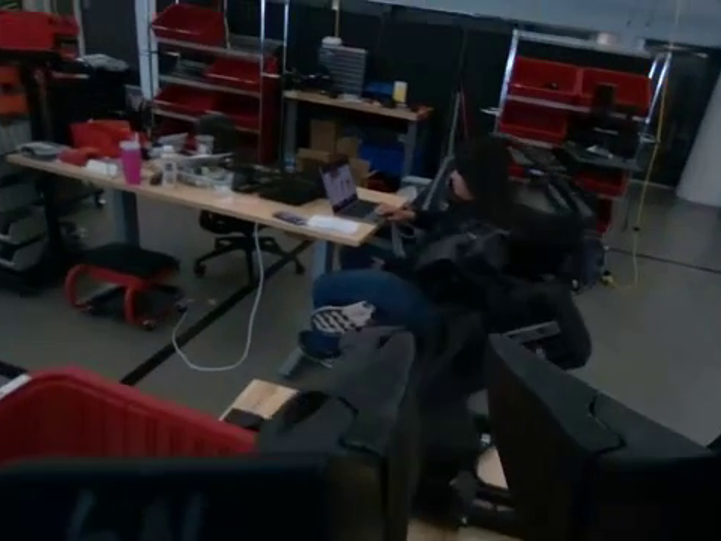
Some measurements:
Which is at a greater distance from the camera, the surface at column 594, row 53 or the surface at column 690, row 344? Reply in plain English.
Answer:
Farther: the surface at column 594, row 53
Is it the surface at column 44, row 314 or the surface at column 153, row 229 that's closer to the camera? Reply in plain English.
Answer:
The surface at column 44, row 314 is closer.
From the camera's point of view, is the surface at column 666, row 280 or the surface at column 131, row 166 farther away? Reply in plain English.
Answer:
I'd go with the surface at column 666, row 280.
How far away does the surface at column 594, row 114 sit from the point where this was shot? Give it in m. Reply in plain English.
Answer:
4.39 meters.
